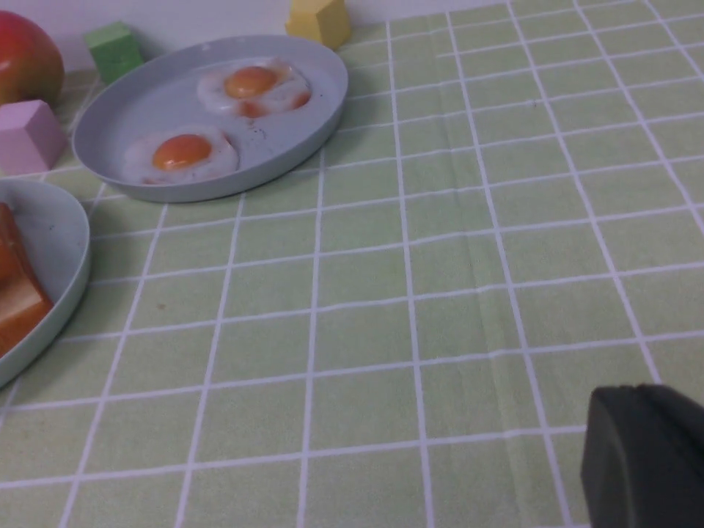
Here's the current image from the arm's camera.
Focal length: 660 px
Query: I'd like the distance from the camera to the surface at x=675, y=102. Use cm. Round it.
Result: 40 centimeters
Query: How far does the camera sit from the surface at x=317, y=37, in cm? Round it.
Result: 51 centimeters
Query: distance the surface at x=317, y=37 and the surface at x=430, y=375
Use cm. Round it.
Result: 32 centimeters
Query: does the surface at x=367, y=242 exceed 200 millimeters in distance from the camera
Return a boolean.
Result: true
